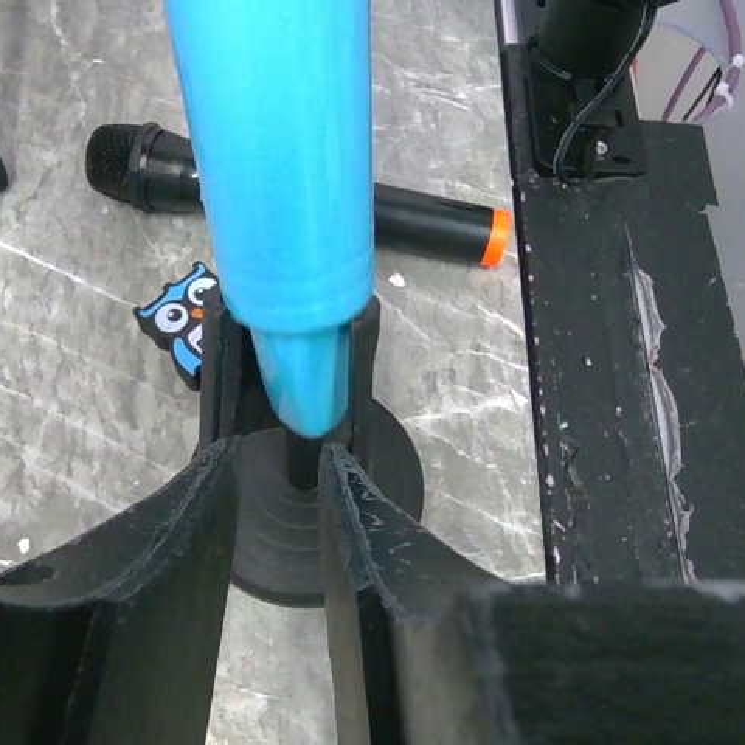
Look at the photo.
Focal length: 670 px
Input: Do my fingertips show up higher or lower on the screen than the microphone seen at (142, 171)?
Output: Lower
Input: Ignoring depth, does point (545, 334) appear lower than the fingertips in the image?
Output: No
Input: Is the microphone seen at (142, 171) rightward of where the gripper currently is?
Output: No
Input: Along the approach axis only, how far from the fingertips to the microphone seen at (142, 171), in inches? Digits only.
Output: 9.6
